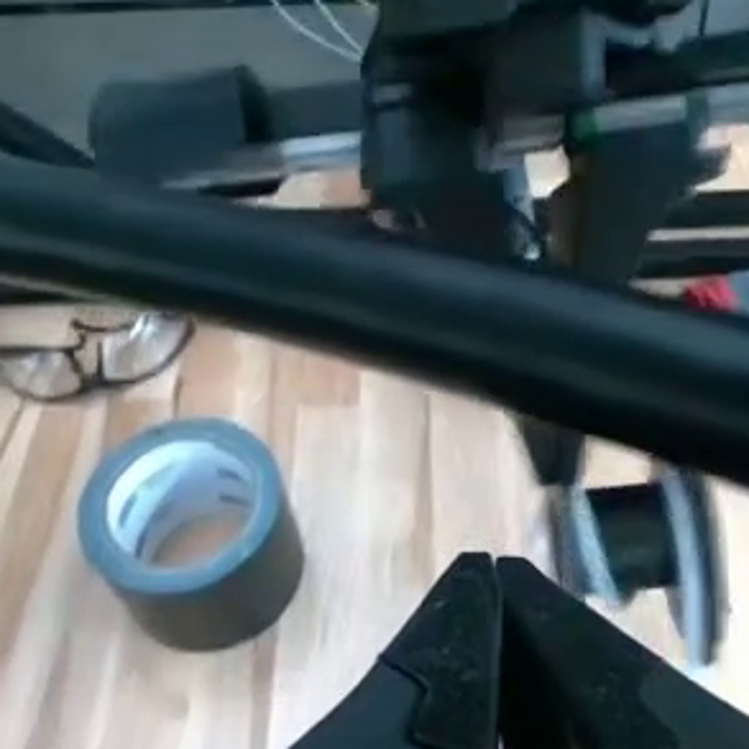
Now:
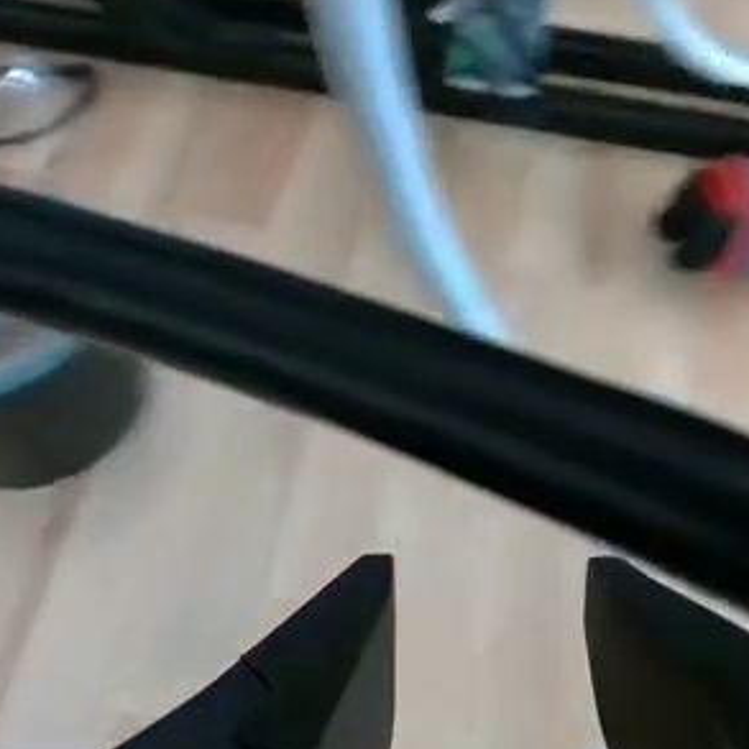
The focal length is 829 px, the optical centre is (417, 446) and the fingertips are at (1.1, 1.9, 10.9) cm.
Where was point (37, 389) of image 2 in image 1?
[246, 567]
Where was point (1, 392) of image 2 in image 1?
[223, 574]
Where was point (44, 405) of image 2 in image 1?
[250, 578]
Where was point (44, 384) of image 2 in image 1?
[250, 562]
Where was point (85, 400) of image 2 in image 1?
[274, 567]
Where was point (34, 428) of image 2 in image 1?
[242, 597]
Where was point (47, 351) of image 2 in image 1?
[249, 537]
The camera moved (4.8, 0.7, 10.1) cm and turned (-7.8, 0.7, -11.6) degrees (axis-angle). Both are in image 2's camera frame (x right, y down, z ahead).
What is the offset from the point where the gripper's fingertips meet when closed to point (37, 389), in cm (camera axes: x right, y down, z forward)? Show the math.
Same point in image 1: (246, 567)
Lens distortion: small
Without the rotation = (246, 567) rotated by (7.8, -0.7, 11.6) degrees = (227, 417)
Parallax in x = 227 - 37 = 190 px
Pixels from centre = 227 - 417 = -190 px
Depth = (focal length * move right - pixels from centre * move ahead) / parallax = (829 * 4.8 - (-190) * 10.1) / 190 = (3979.2 - (-1919)) / 190 = 5898.2 / 190 = 31.0 cm
Right of the camera ≈ -14.4 cm
Down from the camera ≈ -2.2 cm
From the fingertips = (right, down, depth) - fingertips = (-14.4, -2.2, 31.0) - (1.1, 1.9, 10.9) = (-15.5, -4.1, 20.1) cm
Between the fingers? no
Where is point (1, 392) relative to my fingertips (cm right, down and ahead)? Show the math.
Same point in image 1: (223, 574)
Lens distortion: small
Without the rotation = (223, 574) rotated by (7.8, -0.7, 11.6) degrees = (204, 419)
Parallax in x = 204 - 1 = 203 px
Pixels from centre = 204 - 417 = -213 px
Depth = (focal length * move right - pixels from centre * move ahead) / parallax = (829 * 4.8 - (-213) * 10.1) / 203 = (3979.2 - (-2151.3)) / 203 = 6130.5 / 203 = 30.2 cm
Right of the camera = (x - centre x) * depth / focal length = (1 - 417) * 30.2 / 829 = -15.2 cm
Down from the camera = (y - centre y) * depth / focal length = (392 - 446) * 30.2 / 829 = -2.0 cm
From the fingertips = (right, down, depth) - fingertips = (-15.2, -2.0, 30.2) - (1.1, 1.9, 10.9) = (-16.3, -3.9, 19.3) cm
Between the fingers? no
